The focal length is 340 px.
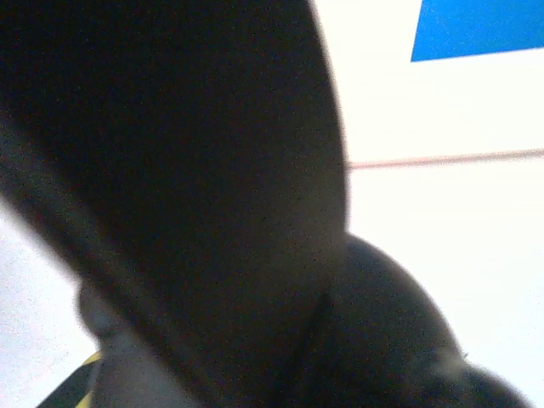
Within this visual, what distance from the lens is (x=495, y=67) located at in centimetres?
35.0

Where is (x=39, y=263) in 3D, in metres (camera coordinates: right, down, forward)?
(-0.279, 0.071, 0.399)

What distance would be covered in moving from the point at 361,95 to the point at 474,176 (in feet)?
0.573

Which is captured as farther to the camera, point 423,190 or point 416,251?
point 423,190

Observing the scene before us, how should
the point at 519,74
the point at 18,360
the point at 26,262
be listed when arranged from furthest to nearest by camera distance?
1. the point at 26,262
2. the point at 519,74
3. the point at 18,360

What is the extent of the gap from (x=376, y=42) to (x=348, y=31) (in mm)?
31

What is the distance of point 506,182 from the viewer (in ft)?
1.292

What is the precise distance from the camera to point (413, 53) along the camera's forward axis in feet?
1.117

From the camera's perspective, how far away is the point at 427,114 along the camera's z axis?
0.392m

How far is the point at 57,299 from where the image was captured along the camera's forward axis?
36.2 cm

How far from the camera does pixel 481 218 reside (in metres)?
0.363

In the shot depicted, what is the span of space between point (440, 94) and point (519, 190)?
14.5 cm

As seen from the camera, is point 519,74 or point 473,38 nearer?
point 473,38

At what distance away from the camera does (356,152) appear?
435 millimetres

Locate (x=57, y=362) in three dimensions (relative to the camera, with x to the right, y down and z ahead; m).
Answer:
(-0.203, 0.151, 0.316)

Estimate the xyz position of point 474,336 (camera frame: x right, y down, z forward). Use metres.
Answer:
(0.176, 0.114, 0.285)

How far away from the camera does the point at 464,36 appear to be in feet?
1.073

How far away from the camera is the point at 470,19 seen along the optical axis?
1.037 ft

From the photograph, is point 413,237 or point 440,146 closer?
point 413,237

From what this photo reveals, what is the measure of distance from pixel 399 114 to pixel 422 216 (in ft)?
0.401

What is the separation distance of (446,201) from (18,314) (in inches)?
19.39

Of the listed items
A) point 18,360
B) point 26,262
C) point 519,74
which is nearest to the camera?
point 18,360

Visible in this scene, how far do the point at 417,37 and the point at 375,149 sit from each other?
5.48 inches
